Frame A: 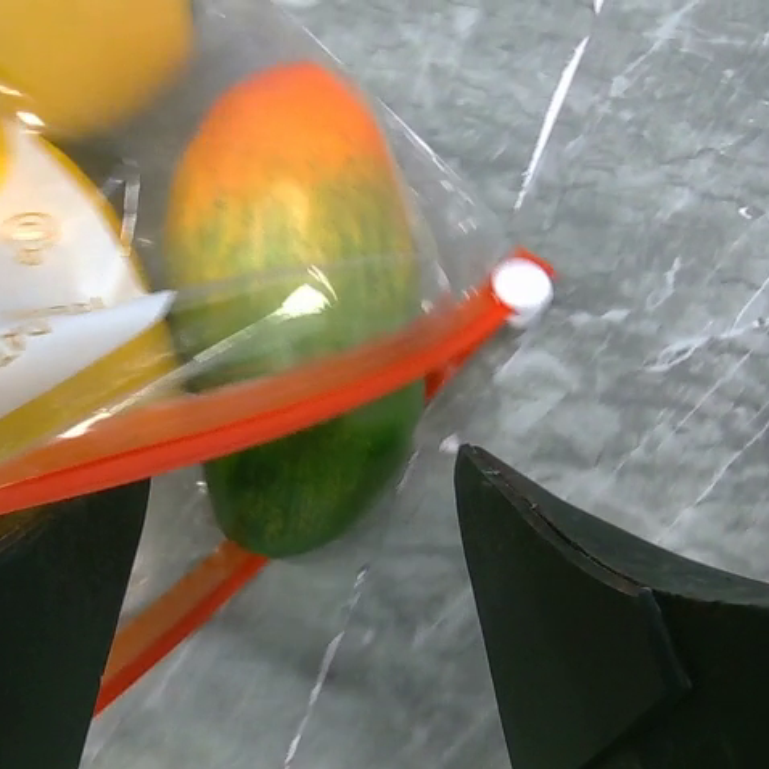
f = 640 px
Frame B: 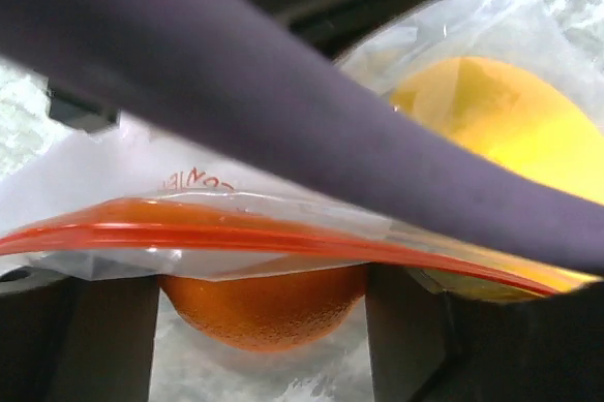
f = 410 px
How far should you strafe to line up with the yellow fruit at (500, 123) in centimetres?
right by 7.3cm

